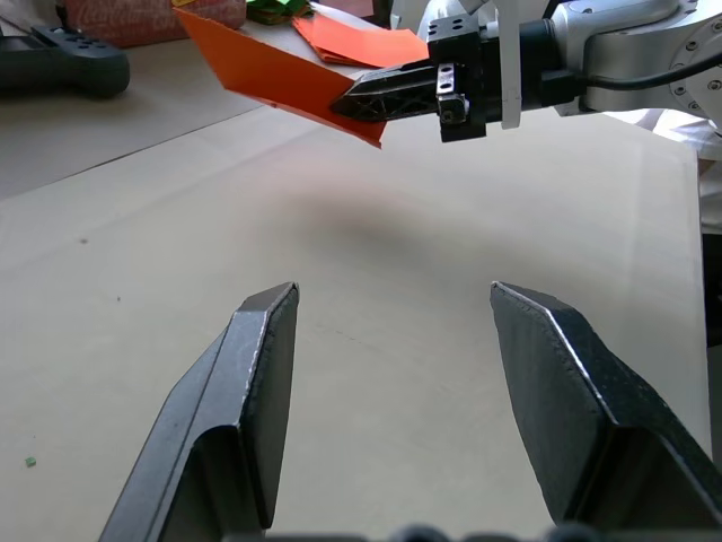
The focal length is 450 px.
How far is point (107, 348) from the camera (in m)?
0.20
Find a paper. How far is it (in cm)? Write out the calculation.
Position in the image: (317, 89)
Endpoints: (267, 103), (288, 53)
Apparent size = √((288 - 267)² + (103 - 53)²) = 54 px
Actual size ≈ 3.4 cm
Depth = focal length × actual size / apparent size = 450 × 3.4 / 54 = 28.3 cm
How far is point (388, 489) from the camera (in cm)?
17.1
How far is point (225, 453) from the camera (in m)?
0.06
